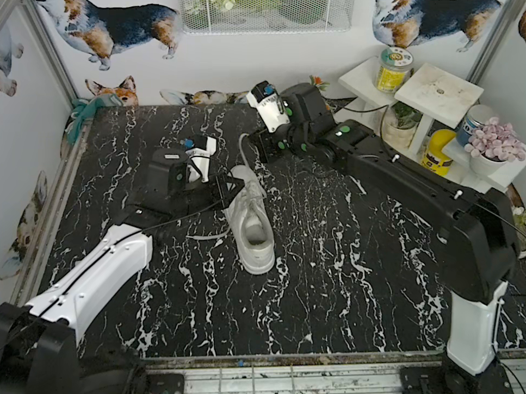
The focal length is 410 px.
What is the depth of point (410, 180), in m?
0.56
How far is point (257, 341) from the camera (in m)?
0.82
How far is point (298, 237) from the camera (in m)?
0.96
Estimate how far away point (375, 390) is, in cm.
77.0
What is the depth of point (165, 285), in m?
0.89
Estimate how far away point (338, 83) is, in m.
1.08
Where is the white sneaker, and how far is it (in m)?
(249, 213), 0.899 m
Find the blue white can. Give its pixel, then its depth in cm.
(476, 116), 87.2 cm
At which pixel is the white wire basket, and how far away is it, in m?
(328, 0), 0.870 m
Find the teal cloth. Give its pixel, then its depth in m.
(83, 108), 1.207 m
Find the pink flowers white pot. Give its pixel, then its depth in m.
(496, 143), 0.804 m
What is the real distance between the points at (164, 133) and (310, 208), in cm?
46.9
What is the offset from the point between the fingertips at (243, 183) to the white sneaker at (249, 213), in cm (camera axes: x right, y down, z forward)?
1.1, 7.5, 7.4
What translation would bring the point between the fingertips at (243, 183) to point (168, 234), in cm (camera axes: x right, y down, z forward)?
-11.3, 6.0, -18.9
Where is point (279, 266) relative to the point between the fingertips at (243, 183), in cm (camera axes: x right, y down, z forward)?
7.8, 19.7, 9.1
